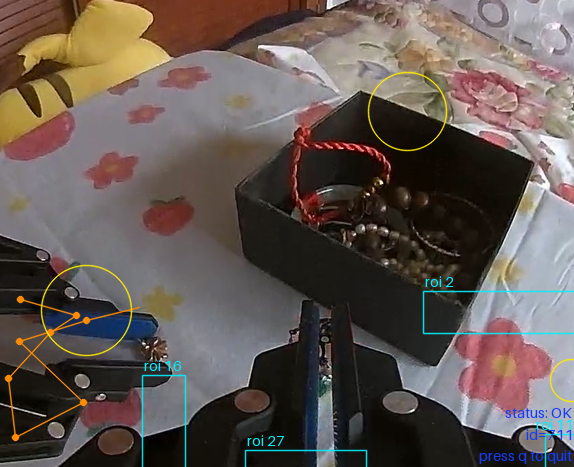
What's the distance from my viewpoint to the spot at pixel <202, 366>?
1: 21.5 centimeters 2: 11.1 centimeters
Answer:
1
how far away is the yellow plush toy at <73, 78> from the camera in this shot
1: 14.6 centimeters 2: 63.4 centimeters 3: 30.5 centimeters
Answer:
2
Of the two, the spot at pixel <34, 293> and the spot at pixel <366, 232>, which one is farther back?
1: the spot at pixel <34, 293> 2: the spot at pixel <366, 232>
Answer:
2
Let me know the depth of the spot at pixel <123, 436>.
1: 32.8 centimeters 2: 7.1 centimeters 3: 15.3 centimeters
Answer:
2
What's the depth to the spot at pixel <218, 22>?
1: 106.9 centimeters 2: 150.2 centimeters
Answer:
1
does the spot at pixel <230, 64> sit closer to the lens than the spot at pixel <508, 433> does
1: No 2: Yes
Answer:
1
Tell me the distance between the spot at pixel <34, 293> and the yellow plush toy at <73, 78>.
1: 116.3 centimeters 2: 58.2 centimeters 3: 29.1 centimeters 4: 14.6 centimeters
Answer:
2
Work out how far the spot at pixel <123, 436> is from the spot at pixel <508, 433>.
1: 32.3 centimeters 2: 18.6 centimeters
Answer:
2
